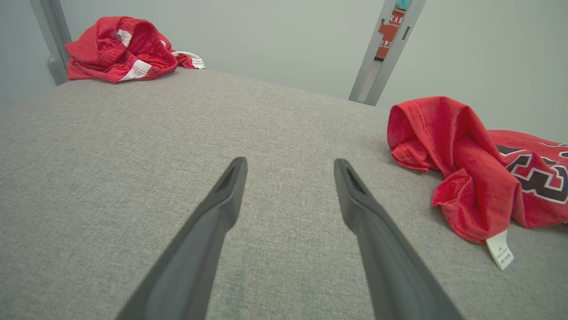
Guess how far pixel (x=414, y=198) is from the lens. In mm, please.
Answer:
231 mm
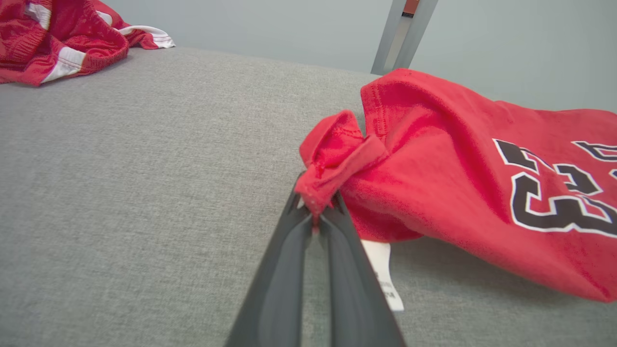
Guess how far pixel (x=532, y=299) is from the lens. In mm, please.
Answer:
139 mm
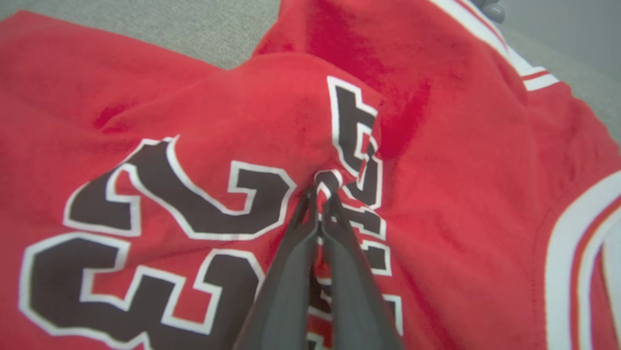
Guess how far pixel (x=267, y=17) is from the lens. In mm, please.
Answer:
156 mm
